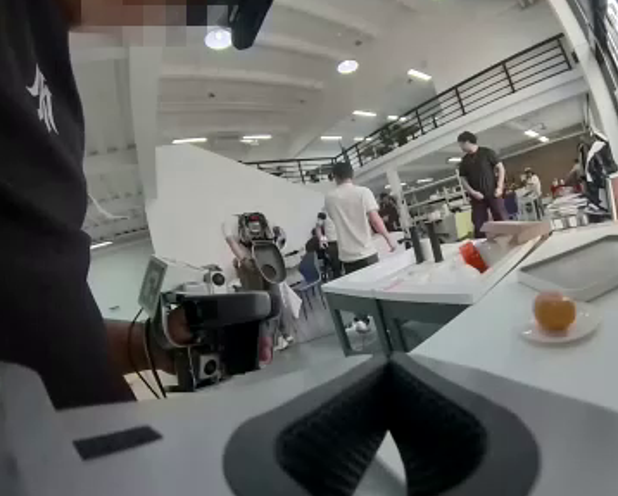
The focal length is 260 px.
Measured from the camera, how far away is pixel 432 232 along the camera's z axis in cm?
102.8

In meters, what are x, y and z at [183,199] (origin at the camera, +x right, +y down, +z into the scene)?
(-2.290, -0.827, 4.714)

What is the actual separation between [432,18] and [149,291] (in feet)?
22.747

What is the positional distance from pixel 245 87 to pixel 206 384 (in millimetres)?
6859

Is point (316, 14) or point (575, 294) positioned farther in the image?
point (316, 14)

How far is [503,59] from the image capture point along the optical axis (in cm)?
342.2

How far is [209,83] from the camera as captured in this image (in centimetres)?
532.0

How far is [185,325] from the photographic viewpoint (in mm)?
274

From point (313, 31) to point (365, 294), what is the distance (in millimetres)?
5798

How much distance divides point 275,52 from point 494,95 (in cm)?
480.1

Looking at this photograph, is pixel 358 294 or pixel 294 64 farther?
pixel 294 64

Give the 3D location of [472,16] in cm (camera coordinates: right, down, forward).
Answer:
(307.1, -490.6, 347.8)

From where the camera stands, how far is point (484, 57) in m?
3.720

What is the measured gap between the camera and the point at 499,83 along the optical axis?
366.5cm

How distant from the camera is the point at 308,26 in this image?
170.57 inches

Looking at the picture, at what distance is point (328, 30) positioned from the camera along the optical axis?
4476mm

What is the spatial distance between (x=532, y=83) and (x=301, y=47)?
15.806ft

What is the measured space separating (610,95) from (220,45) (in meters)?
6.653

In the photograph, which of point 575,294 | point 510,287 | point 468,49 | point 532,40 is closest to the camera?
point 575,294

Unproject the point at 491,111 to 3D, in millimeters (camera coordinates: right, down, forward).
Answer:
(3532, -2786, 3932)

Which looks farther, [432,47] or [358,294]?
[432,47]

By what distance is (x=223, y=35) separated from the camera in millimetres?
4078

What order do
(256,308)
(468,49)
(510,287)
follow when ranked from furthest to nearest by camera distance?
1. (468,49)
2. (510,287)
3. (256,308)
